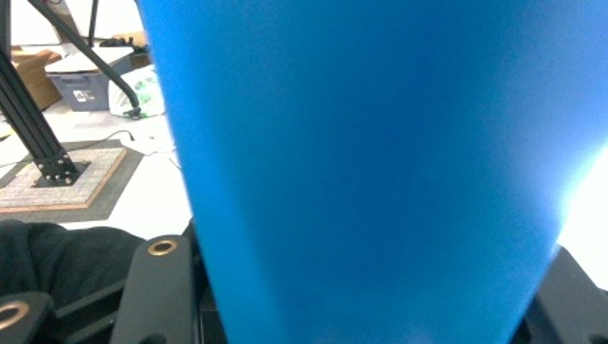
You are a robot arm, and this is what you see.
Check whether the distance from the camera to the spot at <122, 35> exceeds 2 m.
yep
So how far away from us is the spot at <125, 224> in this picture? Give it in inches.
46.5 in
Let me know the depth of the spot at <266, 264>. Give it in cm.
5.6 cm
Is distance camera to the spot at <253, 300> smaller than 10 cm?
yep
